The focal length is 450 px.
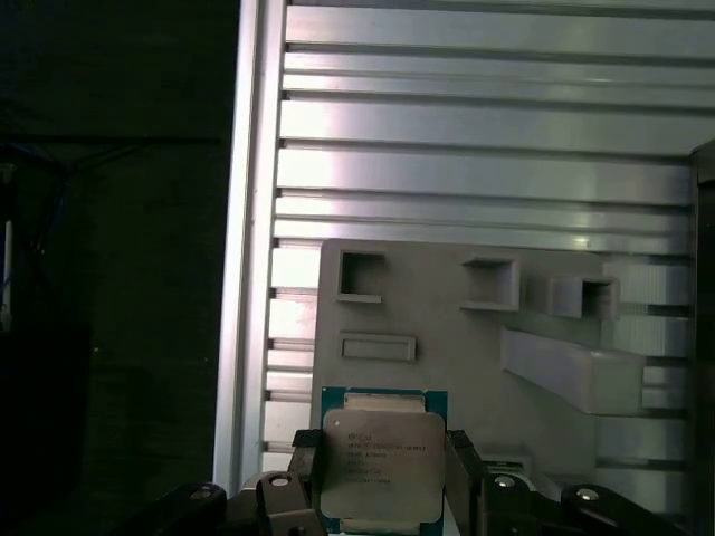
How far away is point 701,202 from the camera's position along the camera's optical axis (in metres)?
0.329

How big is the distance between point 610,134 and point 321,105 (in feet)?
0.761

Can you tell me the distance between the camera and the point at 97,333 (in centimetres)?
118.3

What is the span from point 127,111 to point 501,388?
4.145 feet

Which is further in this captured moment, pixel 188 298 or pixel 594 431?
pixel 188 298

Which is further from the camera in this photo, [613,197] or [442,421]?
[613,197]

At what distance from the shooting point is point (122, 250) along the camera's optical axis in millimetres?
1195

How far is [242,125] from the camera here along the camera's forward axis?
1.162 ft

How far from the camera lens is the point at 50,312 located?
118.0 centimetres

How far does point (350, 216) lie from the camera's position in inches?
13.85

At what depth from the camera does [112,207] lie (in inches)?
47.32

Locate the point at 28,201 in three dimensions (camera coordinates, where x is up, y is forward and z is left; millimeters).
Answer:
(187, 1155, 861)

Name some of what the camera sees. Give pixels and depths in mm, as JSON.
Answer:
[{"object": "cpu", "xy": [381, 456], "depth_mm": 152}]

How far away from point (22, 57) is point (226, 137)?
2.062ft

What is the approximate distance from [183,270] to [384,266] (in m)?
0.973

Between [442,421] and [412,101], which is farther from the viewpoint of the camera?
[412,101]

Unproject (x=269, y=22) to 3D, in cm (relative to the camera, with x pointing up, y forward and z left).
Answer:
(20.4, 35.9, 7.0)

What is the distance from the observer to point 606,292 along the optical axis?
1.003 ft
